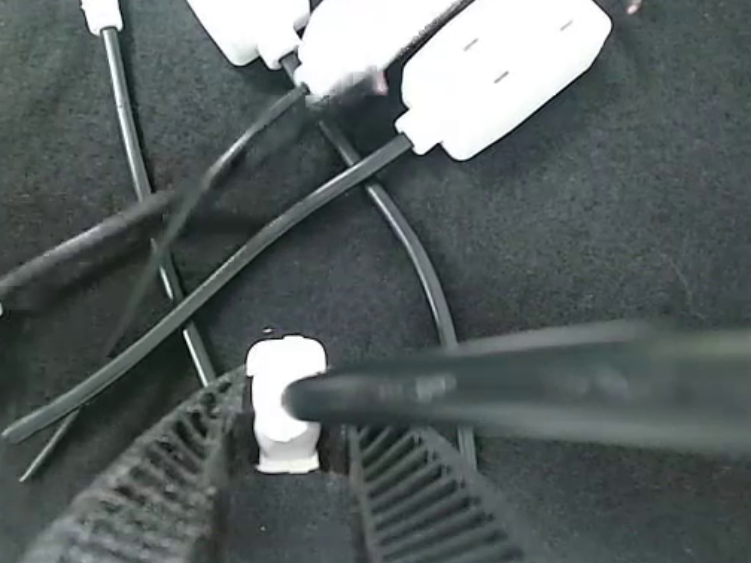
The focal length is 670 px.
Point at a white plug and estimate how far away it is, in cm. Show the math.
Position in the image: (535, 33)
Edge pixels: (457, 16), (534, 111)
Apparent size = sqrt((534 - 457)**2 + (111 - 16)**2) = 122 px
Real size ~ 3.2 cm
Depth = focal length * real size / apparent size = 670 * 3.2 / 122 = 17.6 cm
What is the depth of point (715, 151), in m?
0.180
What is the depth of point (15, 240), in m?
0.200
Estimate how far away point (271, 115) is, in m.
0.194
